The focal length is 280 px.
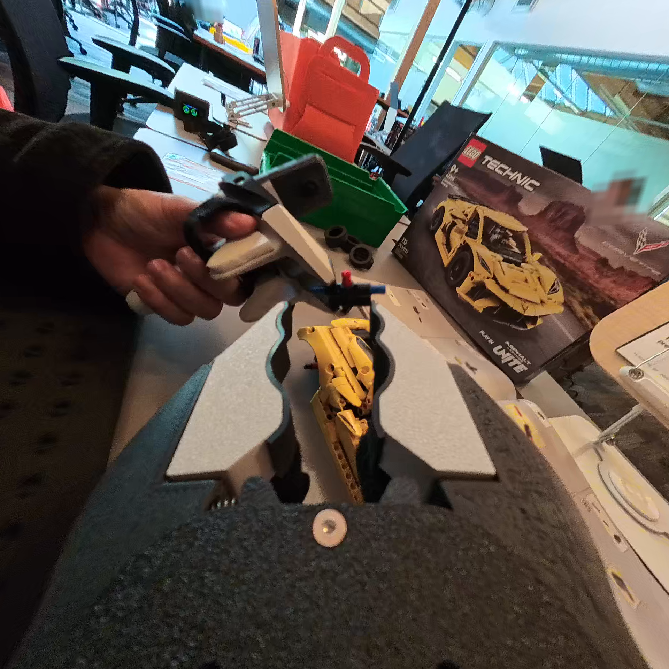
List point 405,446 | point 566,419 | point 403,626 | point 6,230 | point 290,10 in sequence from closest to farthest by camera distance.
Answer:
point 403,626 → point 405,446 → point 6,230 → point 566,419 → point 290,10

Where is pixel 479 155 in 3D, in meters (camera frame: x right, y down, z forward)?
(0.263, -0.325, 0.510)

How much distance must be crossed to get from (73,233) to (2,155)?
0.055 m

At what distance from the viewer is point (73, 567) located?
48mm

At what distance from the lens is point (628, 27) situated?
2.921m

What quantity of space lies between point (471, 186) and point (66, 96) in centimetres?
126.2

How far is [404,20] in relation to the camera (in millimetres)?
4710

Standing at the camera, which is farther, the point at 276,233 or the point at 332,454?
the point at 332,454

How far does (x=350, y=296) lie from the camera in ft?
0.474

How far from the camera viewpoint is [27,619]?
11.4 cm

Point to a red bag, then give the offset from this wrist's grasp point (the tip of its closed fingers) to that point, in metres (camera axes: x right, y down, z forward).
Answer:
(325,98), offset (-0.026, -0.729, 0.732)

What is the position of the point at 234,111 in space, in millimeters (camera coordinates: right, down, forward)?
(-310, -692, 870)

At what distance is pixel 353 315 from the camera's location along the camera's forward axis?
16.16 inches

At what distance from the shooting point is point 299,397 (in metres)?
0.269

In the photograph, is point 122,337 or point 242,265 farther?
point 122,337

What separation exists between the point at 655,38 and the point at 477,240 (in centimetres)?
456.8

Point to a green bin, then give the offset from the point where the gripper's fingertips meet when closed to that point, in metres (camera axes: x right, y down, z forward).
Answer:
(344,202), offset (0.020, -0.245, 0.403)

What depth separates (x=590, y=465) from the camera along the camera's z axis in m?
0.385

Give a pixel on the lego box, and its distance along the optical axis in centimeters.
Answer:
(525, 253), 44.9 centimeters

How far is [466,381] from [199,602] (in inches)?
3.14
